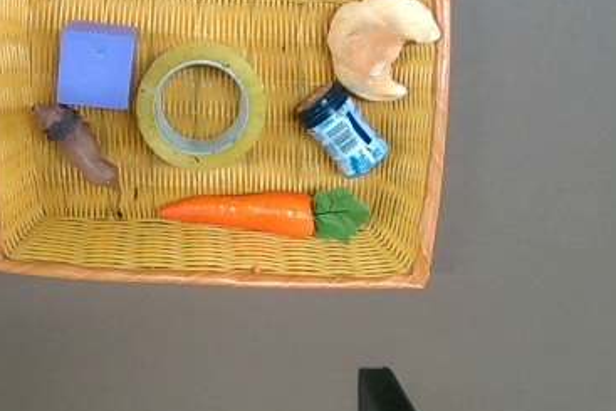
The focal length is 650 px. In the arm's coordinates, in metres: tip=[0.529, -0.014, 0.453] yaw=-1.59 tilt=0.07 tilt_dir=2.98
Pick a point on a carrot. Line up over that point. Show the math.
Carrot: at (333, 215)
Going straight down, the gripper lands at: (200, 119)
Offset right in the image ~ 0.117 m
Offset up in the image ~ -0.083 m
Image right, in the arm's axes = (cos(yaw), sin(yaw)) = (cos(-1.59), sin(-1.59)) = (-0.019, -1.000)
Image up, in the arm's axes = (-sin(yaw), cos(yaw)) = (1.000, -0.019)
Move = offset right * image right + offset up * image up = 0.117 * (-0.019, -1.000) + (-0.083) * (1.000, -0.019) = (-0.085, -0.115) m
Target = tip + move = (0.529, -0.014) + (-0.085, -0.115) = (0.444, -0.129) m
Length of the move = sqrt((-0.085)**2 + (-0.115)**2) = 0.143 m
Lined up before the move (within 0.02 m)? 0.143 >= 0.02, so no
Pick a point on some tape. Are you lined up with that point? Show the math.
Tape: at (192, 153)
Going straight down, the gripper lands at: (200, 119)
Offset right in the image ~ -0.008 m
Offset up in the image ~ -0.024 m
Image right, in the arm's axes = (cos(yaw), sin(yaw)) = (cos(-1.59), sin(-1.59)) = (-0.019, -1.000)
Image up, in the arm's axes = (-sin(yaw), cos(yaw)) = (1.000, -0.019)
Move = offset right * image right + offset up * image up = -0.008 * (-0.019, -1.000) + (-0.024) * (1.000, -0.019) = (-0.024, 0.008) m
Target = tip + move = (0.529, -0.014) + (-0.024, 0.008) = (0.505, -0.006) m
Length of the move = sqrt((-0.024)**2 + 0.008**2) = 0.025 m
Lined up (within 0.02 m)? 0.025 >= 0.02, so no
